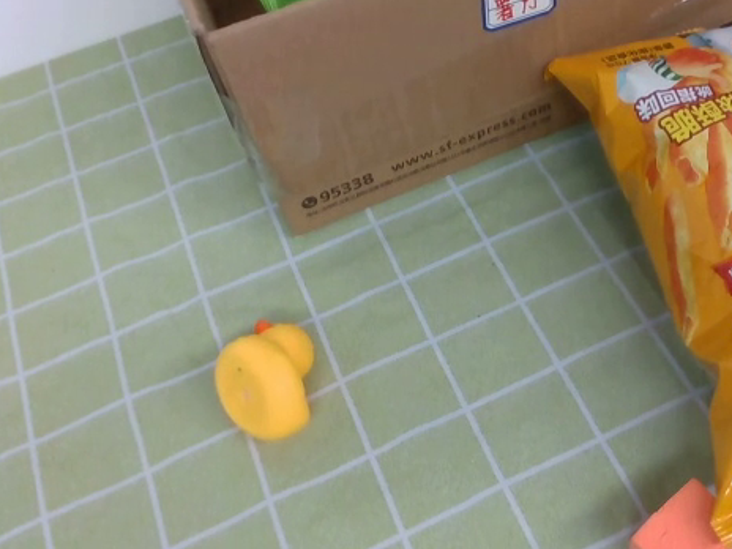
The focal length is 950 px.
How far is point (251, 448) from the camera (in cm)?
44.4
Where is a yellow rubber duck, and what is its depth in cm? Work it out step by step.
Location: (264, 368)
Endpoints: (258, 437), (268, 321)
Span in the image = √((268 - 258)² + (437 - 321)²) = 116 px
Real span ≈ 5.3 cm
Depth = focal length · real span / span in the image = 950 · 5.3 / 116 = 43.4 cm
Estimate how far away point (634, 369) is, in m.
0.448
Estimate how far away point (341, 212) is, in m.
0.514
